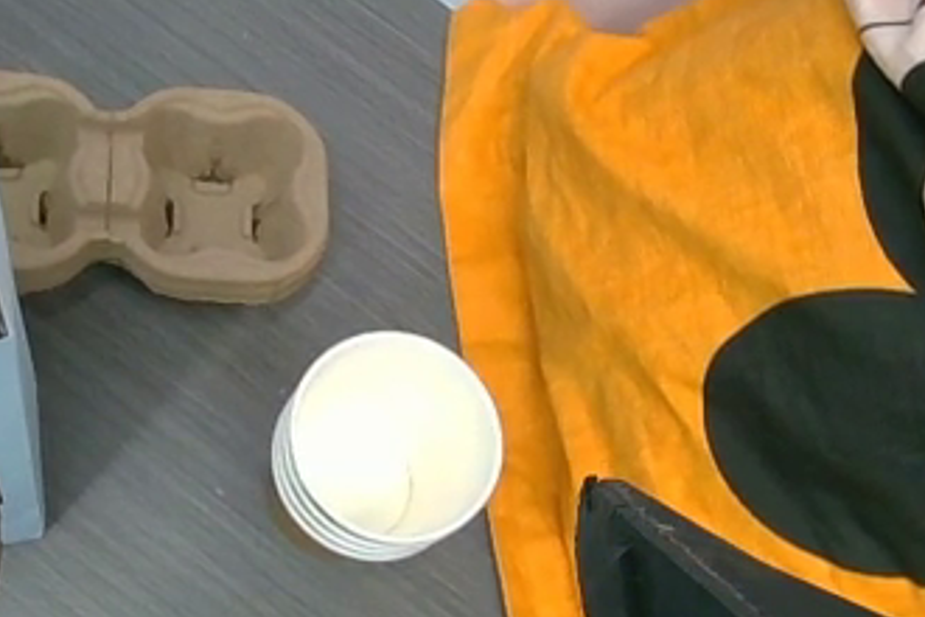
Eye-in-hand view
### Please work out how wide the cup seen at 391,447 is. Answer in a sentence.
It's about 9.4 centimetres across.

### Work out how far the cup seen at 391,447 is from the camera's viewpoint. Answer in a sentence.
The camera is 43.9 centimetres from the cup seen at 391,447.

